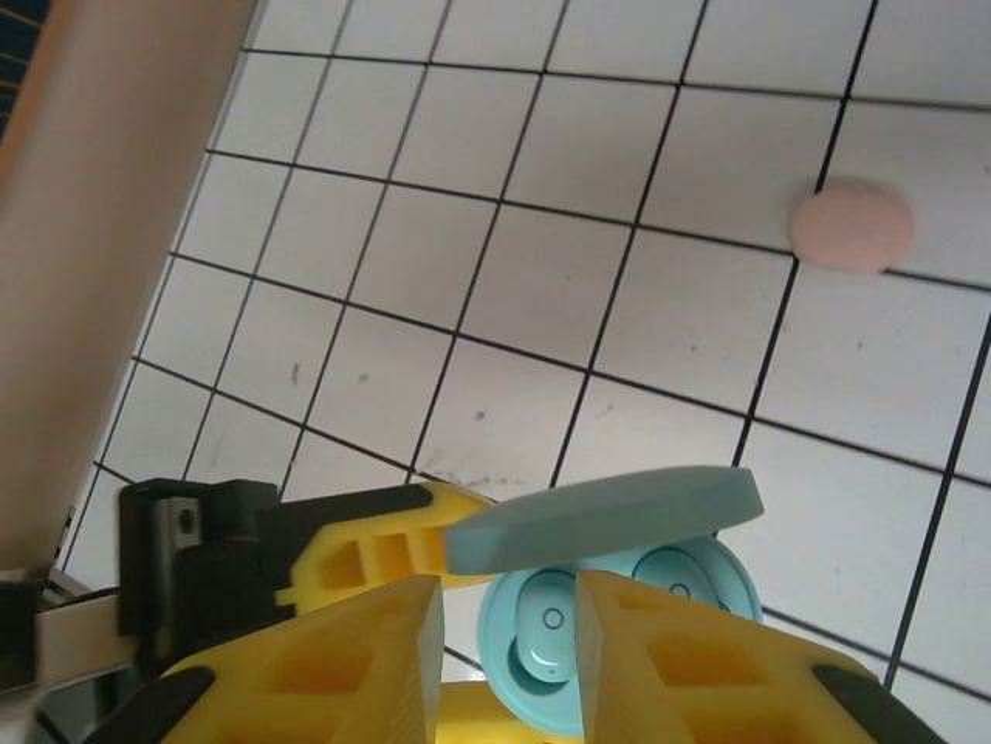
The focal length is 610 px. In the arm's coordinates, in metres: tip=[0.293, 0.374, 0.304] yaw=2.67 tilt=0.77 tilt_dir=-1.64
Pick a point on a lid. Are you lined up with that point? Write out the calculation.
Lid: at (655, 507)
Where the gripper would land if lowered straight down: (565, 584)
Offset right in the image ~ 0.022 m
Offset up in the image ~ 0.014 m
Image right, in the arm's axes = (cos(yaw), sin(yaw)) = (cos(2.67), sin(2.67)) = (-0.891, 0.454)
Image up, in the arm's axes = (-sin(yaw), cos(yaw)) = (-0.454, -0.891)
Move = offset right * image right + offset up * image up = 0.022 * (-0.891, 0.454) + 0.014 * (-0.454, -0.891) = (-0.026, -0.002) m
Target = tip + move = (0.293, 0.374) + (-0.026, -0.002) = (0.267, 0.372) m
Length of the move = sqrt((-0.026)**2 + (-0.002)**2) = 0.026 m
Lined up (within 0.02 m)? 0.026 >= 0.02, so no
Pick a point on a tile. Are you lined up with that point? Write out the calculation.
Tile: at (586, 155)
Where the gripper would land if lowered straight down: (565, 584)
Offset right in the image ~ -0.044 m, ignoring height (the point only appears right of the landing spot because of the viewpoint)
Offset up in the image ~ 0.257 m
Image right, in the arm's axes = (cos(yaw), sin(yaw)) = (cos(2.67), sin(2.67)) = (-0.891, 0.454)
Image up, in the arm's axes = (-sin(yaw), cos(yaw)) = (-0.454, -0.891)
Move = offset right * image right + offset up * image up = -0.044 * (-0.891, 0.454) + 0.257 * (-0.454, -0.891) = (-0.077, -0.249) m
Target = tip + move = (0.293, 0.374) + (-0.077, -0.249) = (0.216, 0.125) m
Length of the move = sqrt((-0.077)**2 + (-0.249)**2) = 0.261 m
Lined up (within 0.02 m)? 0.261 >= 0.02, so no
